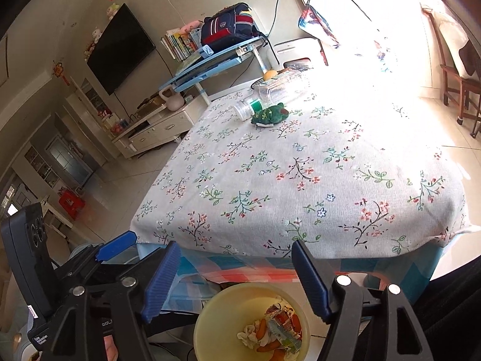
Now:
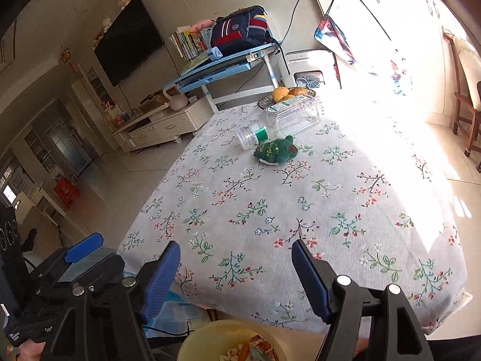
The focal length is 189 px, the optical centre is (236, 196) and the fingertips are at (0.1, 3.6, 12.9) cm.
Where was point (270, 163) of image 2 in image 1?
[266, 125]
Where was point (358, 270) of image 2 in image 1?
[353, 183]
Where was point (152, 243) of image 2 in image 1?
[165, 205]
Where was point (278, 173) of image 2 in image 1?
[274, 131]
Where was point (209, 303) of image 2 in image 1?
[222, 246]
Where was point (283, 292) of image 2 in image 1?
[290, 210]
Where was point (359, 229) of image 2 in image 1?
[348, 156]
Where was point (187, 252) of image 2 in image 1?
[199, 202]
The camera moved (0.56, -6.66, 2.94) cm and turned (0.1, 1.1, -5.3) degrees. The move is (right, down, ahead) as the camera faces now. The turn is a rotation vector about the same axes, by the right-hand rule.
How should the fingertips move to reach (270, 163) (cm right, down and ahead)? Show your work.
In image 1: (266, 125)
Lens distortion: too large to triangulate
Depth by eye ≈ 27.8 cm
Right of the camera ≈ 5.1 cm
Down from the camera ≈ -5.0 cm
From the fingertips = (right, down, depth) - fingertips = (5.1, -5.0, 27.8) - (0.1, 3.6, 12.9) = (5.0, -8.6, 14.9) cm
Is that point where the fingertips would close? no
